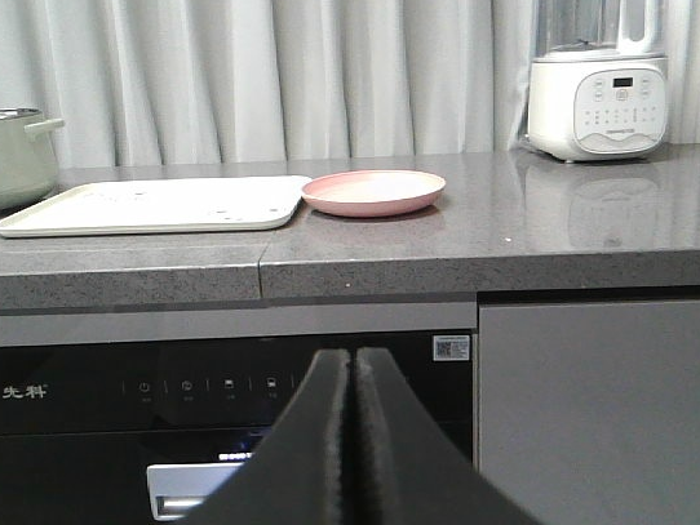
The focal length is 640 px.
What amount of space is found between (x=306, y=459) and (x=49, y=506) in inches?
33.69

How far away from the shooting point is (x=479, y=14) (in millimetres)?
1181

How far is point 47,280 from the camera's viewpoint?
0.683 metres

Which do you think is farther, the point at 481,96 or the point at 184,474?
the point at 481,96

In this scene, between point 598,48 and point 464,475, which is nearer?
point 464,475

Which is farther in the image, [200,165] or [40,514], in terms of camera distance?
[200,165]

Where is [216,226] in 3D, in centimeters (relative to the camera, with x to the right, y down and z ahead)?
(-16.7, -4.5, 79.8)

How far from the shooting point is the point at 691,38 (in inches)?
45.93

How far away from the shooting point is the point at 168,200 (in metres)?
0.949

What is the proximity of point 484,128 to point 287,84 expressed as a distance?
39.8cm

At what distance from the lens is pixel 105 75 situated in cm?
125.9

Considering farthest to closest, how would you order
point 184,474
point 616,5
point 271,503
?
point 616,5
point 184,474
point 271,503

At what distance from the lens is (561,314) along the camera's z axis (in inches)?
25.97

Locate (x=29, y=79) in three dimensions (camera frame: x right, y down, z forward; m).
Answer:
(-0.635, -0.364, 1.265)

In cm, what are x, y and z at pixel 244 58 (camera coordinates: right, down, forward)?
(-20.2, -39.1, 121.5)

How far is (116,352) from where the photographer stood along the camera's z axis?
0.721 metres

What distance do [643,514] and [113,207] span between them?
79.8 cm

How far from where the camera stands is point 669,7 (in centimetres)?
114.6

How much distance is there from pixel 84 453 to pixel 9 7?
910 mm

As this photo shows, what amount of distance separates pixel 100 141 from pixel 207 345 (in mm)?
754

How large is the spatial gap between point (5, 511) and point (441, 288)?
1.994 ft

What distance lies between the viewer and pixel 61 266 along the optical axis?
69.9 cm

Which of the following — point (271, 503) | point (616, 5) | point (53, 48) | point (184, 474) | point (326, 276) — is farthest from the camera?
point (53, 48)
